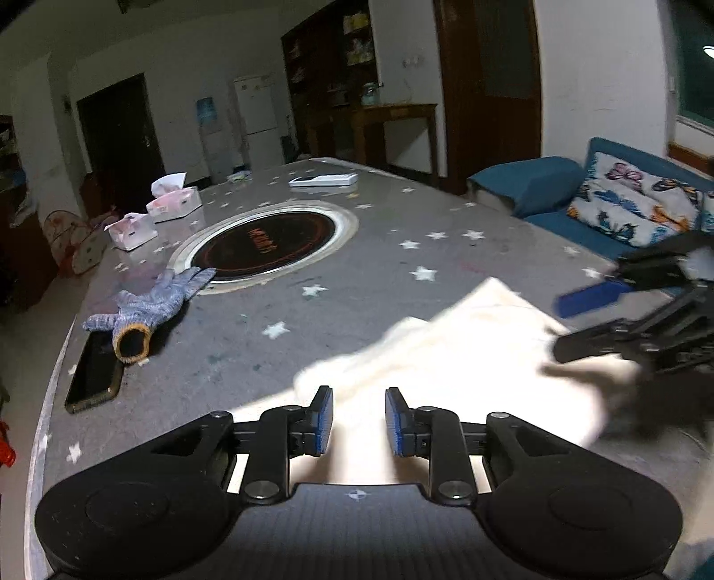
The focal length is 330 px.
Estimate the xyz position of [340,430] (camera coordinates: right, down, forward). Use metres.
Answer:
(-0.011, 0.068, 0.186)

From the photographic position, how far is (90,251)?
2407 millimetres

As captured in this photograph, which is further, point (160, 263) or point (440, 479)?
point (160, 263)

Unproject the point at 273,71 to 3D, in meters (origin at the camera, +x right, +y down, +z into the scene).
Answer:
(-1.245, -3.530, 3.753)

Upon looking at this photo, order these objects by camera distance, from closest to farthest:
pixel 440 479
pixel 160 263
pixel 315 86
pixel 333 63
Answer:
pixel 440 479
pixel 160 263
pixel 333 63
pixel 315 86

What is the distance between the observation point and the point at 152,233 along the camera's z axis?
0.616 m

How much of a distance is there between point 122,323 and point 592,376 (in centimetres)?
42.4

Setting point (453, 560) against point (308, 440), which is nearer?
point (453, 560)

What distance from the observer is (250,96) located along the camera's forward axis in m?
3.545

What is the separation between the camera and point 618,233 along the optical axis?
102.4cm

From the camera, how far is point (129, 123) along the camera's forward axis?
3.145 m

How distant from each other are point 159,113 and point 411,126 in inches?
137.64

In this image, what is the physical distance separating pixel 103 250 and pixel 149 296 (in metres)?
3.180

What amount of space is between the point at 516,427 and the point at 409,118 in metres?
2.571

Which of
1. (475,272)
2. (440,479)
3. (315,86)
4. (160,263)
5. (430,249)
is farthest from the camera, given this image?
(315,86)

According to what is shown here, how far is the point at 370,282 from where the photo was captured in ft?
1.167

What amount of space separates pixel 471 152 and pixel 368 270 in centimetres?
241.9

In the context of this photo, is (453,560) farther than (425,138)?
No

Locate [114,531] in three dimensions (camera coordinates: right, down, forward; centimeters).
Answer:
(-4.2, 3.8, 3.6)

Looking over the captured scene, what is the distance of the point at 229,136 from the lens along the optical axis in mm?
3996

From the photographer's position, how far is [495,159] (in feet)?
6.979

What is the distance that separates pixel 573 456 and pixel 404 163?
3.186 meters

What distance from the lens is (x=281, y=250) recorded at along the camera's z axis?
462 mm
